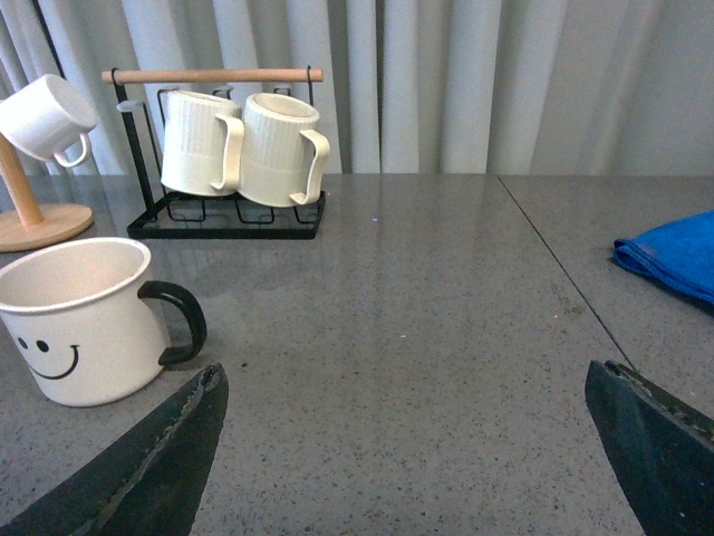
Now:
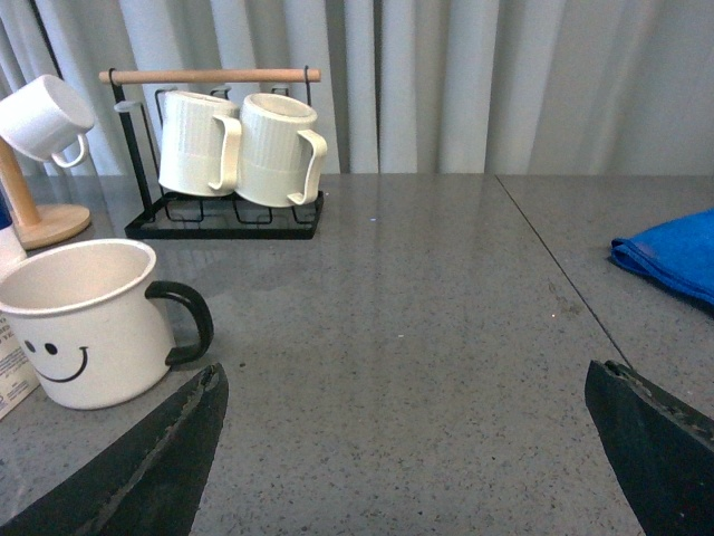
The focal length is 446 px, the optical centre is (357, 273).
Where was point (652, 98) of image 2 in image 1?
[654, 99]
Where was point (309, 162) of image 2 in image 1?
[311, 162]
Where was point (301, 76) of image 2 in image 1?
[304, 76]
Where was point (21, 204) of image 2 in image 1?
[23, 204]
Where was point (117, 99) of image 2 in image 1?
[120, 99]
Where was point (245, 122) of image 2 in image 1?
[248, 122]
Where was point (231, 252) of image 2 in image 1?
[233, 252]
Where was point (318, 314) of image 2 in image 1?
[320, 314]
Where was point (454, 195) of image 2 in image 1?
[456, 196]
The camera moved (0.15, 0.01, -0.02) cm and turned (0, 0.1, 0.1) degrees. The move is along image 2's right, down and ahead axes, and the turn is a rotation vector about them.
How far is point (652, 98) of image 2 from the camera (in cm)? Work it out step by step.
In image 1: (654, 99)
Lens distortion: small
Corrected for the turn = (654, 99) rotated by (0, -0.1, -0.1) degrees = (653, 99)
Parallax in x = 653 - 652 = 1 px, too small to triangulate
Estimated depth ~ 69.7 cm
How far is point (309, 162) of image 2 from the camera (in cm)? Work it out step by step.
In image 1: (311, 162)
Lens distortion: small
Corrected for the turn = (311, 162) rotated by (0, -0.1, -0.1) degrees = (310, 162)
Parallax in x = 310 - 309 = 1 px, too small to triangulate
Estimated depth ~ 46.0 cm
